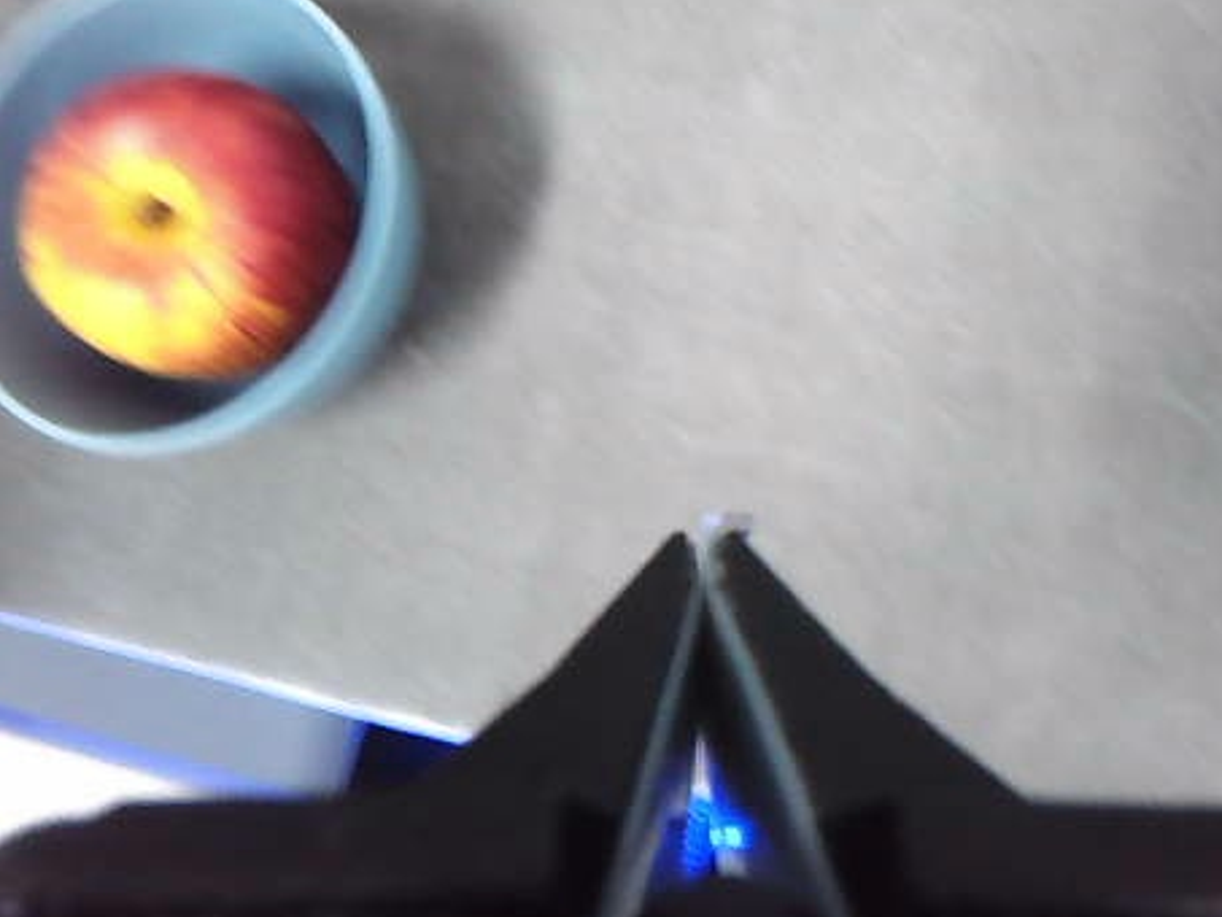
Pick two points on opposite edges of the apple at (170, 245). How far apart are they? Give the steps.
Real span ≈ 7.2 cm
Edge pixels: (115, 356), (249, 88)
Span in the image = √((249 - 115)² + (356 - 88)²) = 300 px
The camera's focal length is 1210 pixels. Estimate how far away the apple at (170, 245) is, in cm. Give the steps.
Distance from the camera = focal length · real span / span in the image = 1210 · 7.2 / 300 = 29.0 cm
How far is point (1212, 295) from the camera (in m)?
0.297
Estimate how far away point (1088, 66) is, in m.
0.314
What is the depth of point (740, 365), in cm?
31.7
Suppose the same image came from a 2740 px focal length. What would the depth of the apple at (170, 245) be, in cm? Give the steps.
Distance from the camera = focal length · real span / span in the image = 2740 · 7.2 / 300 = 65.8 cm
